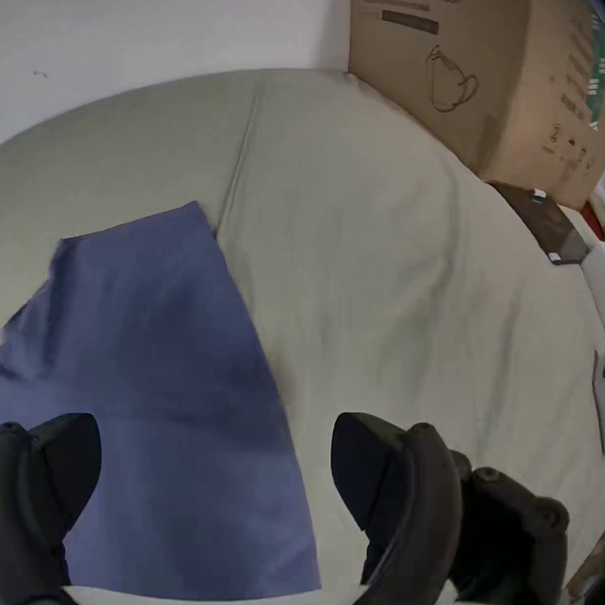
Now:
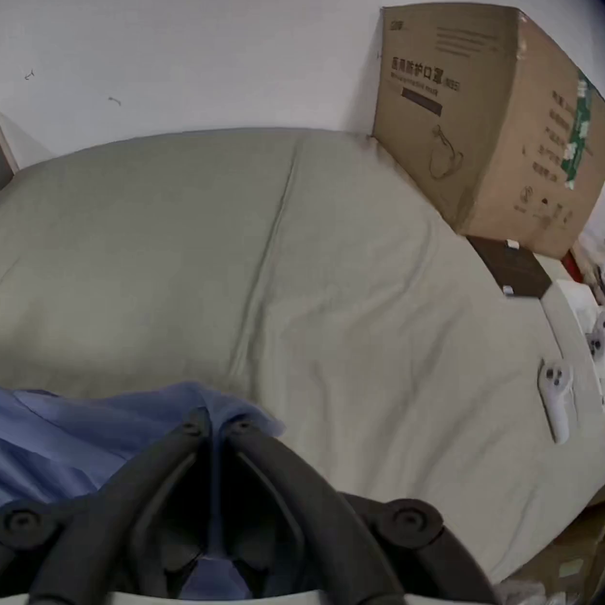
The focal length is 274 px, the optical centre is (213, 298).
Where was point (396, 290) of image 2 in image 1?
[435, 273]
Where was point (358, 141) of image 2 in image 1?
[333, 76]
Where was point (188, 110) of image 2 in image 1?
[124, 68]
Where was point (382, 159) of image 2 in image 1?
[368, 94]
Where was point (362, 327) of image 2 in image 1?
[394, 352]
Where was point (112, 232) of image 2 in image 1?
[14, 233]
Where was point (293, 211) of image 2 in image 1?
[258, 160]
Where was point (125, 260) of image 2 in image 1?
[21, 273]
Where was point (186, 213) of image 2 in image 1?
[104, 188]
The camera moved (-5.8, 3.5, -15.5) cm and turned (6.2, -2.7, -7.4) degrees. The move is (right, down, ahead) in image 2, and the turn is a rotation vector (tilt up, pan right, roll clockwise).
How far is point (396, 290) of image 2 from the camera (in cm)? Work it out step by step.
Match in image 1: (435, 273)
Lens distortion: too large to triangulate
Depth: about 33.3 cm
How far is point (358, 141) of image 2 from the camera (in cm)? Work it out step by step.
Match in image 1: (333, 76)
Lens distortion: too large to triangulate
Depth: about 71.0 cm
